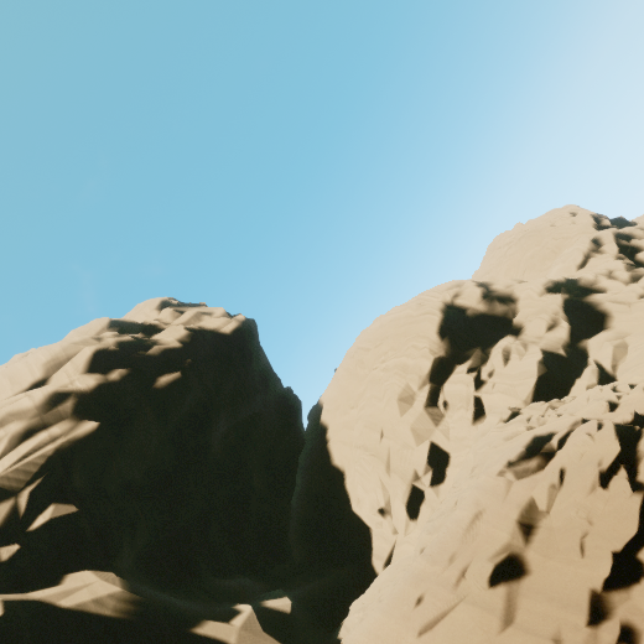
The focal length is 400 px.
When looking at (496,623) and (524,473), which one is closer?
(496,623)

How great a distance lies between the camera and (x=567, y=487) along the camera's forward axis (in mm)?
11498

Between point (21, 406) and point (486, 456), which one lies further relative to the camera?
point (21, 406)

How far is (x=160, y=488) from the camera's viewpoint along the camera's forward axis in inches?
885

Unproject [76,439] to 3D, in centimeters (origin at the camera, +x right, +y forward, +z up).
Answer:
(-1331, 2066, -633)

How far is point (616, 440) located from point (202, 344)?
2930cm

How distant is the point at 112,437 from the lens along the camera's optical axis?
22.0 metres

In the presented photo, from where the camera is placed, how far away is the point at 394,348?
2361cm

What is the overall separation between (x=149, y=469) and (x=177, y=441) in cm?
246

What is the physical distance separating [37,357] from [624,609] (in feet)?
110

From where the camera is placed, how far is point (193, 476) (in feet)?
81.5

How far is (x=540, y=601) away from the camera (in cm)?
955

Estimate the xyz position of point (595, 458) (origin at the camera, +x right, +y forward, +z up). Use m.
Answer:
(7.30, 11.27, -3.69)

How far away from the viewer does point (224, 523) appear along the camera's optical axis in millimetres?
23436

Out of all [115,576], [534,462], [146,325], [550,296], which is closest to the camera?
[534,462]

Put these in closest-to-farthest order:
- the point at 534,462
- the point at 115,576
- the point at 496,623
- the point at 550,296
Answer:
the point at 496,623
the point at 534,462
the point at 115,576
the point at 550,296

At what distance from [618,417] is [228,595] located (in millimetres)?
16378

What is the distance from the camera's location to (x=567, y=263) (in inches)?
1308

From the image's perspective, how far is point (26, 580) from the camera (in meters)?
15.4

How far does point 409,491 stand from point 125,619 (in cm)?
1221

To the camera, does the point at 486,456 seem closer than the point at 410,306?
Yes

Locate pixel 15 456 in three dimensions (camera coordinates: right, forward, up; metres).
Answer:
(-15.59, 19.25, -6.84)

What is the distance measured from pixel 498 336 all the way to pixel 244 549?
745 inches
